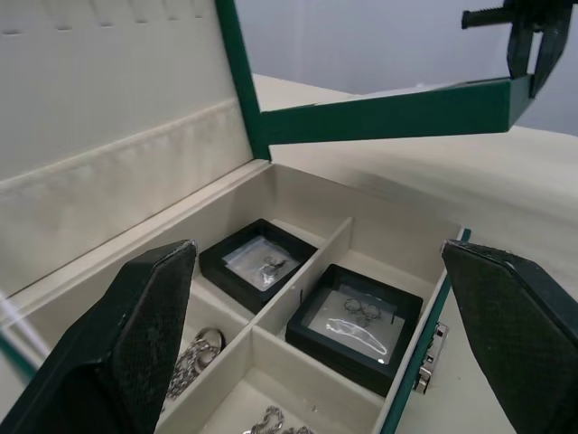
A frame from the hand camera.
does the camera sit more than 11 centimeters from the spot at pixel <539, 61>
A. Yes B. No

A. Yes

Which of the spot at pixel <372, 286> and the spot at pixel <374, 406> is at the greater distance from the camera?
A. the spot at pixel <374, 406> B. the spot at pixel <372, 286>

B. the spot at pixel <372, 286>

How far away does the spot at pixel <389, 187> sit from the point where this was shot?
A. 165.3 centimeters B. 39.8 centimeters C. 102.8 centimeters D. 63.9 centimeters

B. 39.8 centimeters

Guess how far the spot at pixel <204, 103> is from the lens.
A. 119.4 centimeters B. 58.2 centimeters C. 13.8 centimeters D. 28.3 centimeters

D. 28.3 centimeters

